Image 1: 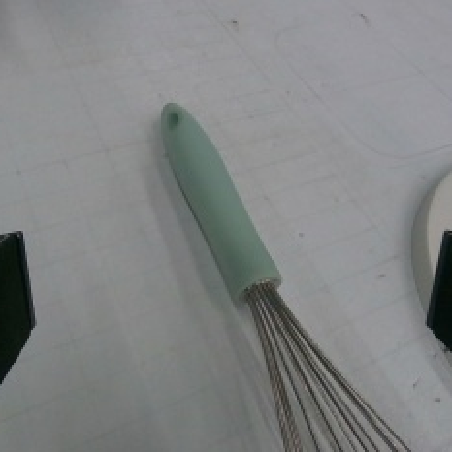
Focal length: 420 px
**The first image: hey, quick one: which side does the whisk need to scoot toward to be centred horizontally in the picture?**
Left.

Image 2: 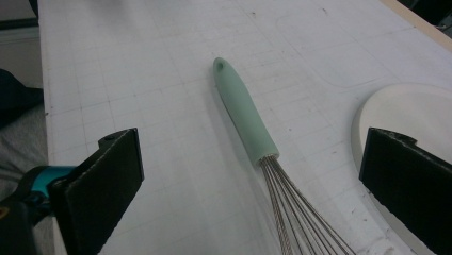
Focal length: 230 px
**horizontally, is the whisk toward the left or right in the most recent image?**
Right.

